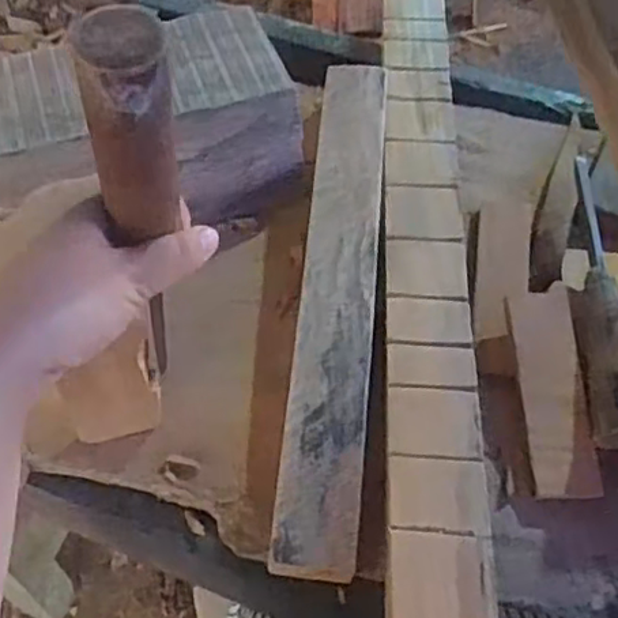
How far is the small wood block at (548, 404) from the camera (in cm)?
50.8
